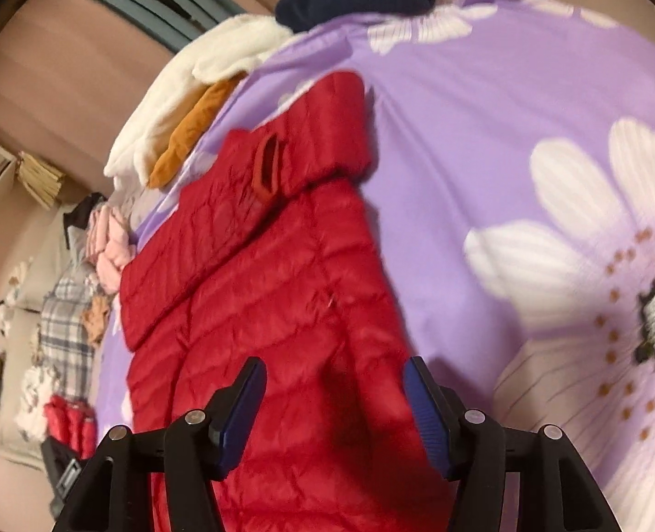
which is deeper point <403, 253> or point <200, 295>
point <200, 295>
Judge whether point <466, 299> lies more than 7.5 cm away from the camera. Answer yes or no.
yes
Is the camera closer to point <111, 360> than to point <550, 340>? Answer yes or no.
no
Is it the case that point <525, 184> lies farther from the camera than point <386, 112>? Answer yes or no.
no
Point <466, 299> to point <200, 295>, how far? Use cm.
22.8
